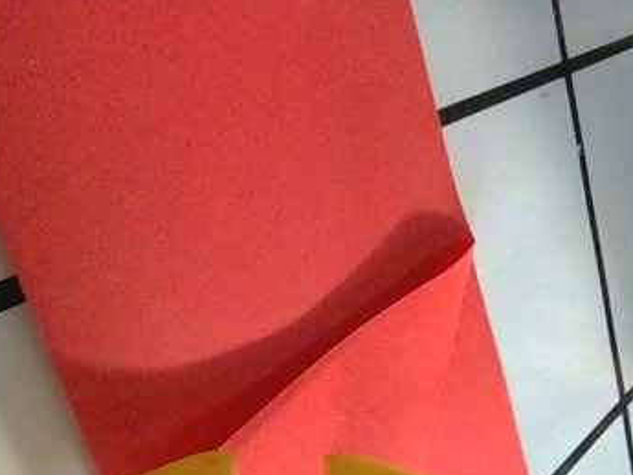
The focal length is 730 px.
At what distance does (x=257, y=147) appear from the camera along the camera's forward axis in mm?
124

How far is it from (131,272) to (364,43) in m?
0.067

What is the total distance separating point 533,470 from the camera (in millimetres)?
187

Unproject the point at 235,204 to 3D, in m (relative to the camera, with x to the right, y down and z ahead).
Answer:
(-0.014, -0.006, 0.121)

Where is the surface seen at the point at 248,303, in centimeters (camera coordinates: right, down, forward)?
(-1.2, 1.1, 12.3)

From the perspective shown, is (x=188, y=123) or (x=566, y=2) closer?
(x=188, y=123)

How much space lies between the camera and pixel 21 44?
96mm

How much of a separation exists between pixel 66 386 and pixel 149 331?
0.049ft

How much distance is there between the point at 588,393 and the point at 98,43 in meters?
0.165

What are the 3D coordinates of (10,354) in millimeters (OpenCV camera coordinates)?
(-41, 16, 96)

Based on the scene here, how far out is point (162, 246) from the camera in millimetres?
112

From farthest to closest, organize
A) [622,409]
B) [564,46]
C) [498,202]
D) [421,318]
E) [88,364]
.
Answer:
[622,409], [564,46], [498,202], [421,318], [88,364]

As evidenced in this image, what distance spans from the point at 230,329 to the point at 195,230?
0.018m

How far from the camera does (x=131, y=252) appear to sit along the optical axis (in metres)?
0.108

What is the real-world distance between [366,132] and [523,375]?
0.080 m

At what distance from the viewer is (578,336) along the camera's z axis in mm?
202

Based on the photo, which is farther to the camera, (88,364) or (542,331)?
(542,331)

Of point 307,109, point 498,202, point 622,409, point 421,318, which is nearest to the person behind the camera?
point 307,109

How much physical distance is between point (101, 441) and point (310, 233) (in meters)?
0.052

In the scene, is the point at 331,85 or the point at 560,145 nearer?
the point at 331,85

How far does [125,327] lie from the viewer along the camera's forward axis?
0.107 metres

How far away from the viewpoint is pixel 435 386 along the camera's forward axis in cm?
15.8

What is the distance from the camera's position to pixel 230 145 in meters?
0.120
